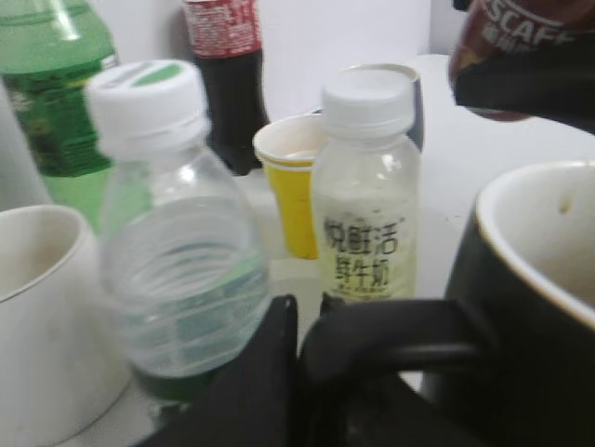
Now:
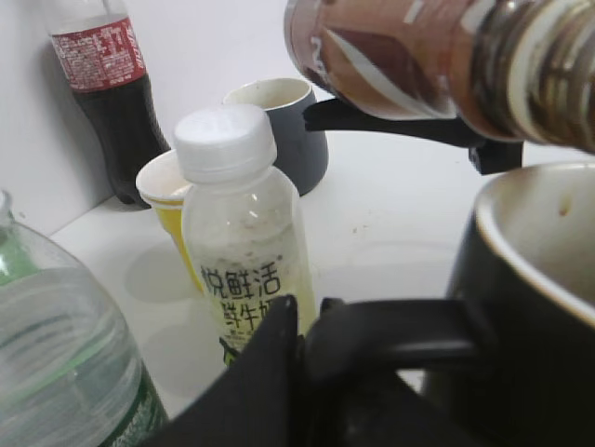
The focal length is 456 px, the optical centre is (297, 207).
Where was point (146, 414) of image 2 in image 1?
hidden
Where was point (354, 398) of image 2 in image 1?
on the gripper
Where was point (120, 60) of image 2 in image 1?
[243, 32]
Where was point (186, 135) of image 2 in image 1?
[337, 91]
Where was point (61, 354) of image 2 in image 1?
[222, 266]
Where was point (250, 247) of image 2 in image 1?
[378, 205]
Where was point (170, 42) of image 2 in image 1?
[281, 21]
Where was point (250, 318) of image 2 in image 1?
[361, 275]
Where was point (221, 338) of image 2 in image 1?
[325, 292]
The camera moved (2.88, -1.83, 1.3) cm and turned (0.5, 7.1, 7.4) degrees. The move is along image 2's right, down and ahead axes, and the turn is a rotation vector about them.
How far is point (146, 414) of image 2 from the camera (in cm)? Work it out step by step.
Same point in image 1: hidden, so can't triangulate
Depth by eye ≈ 16.7 cm
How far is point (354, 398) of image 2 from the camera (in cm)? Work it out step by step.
Same point in image 1: it moves with the camera, so can't triangulate
Depth by eye ≈ 7.3 cm
